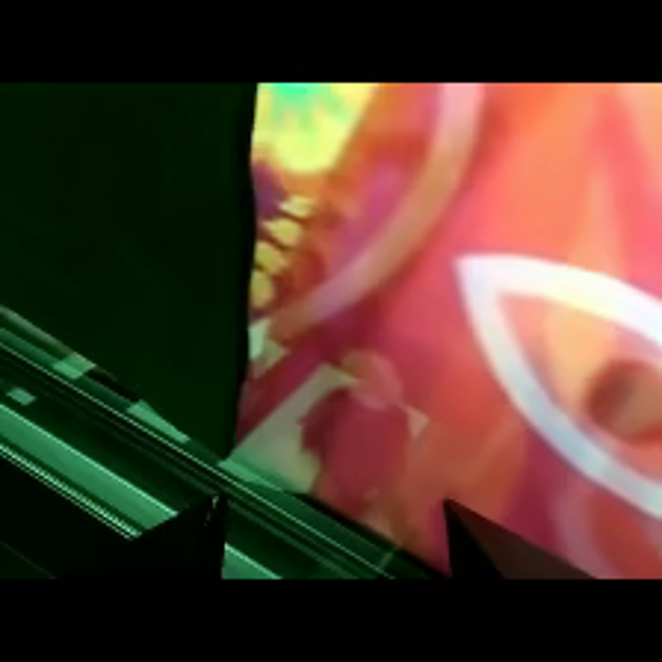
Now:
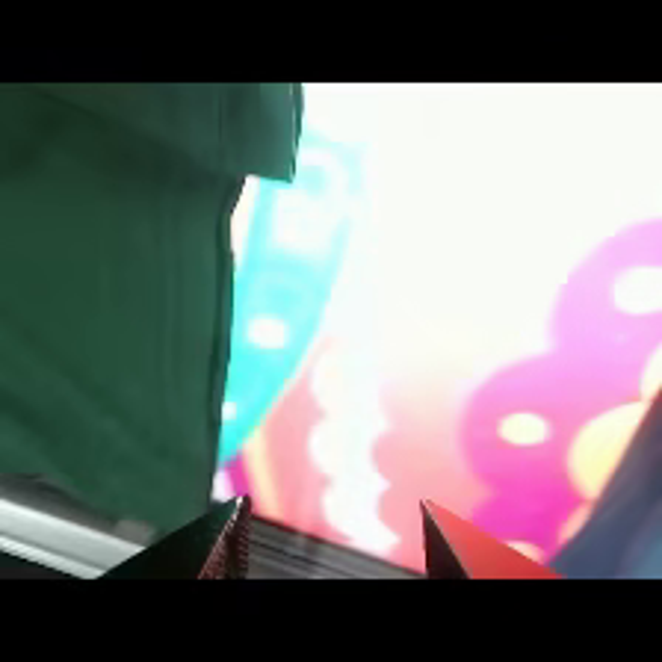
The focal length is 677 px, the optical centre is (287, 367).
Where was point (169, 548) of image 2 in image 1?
on the gripper
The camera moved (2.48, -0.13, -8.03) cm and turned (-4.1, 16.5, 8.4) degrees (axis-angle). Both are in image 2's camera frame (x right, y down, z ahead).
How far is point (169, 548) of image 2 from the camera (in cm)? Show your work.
Same point in image 1: it moves with the camera, so can't triangulate
Estimated depth ≈ 15.0 cm
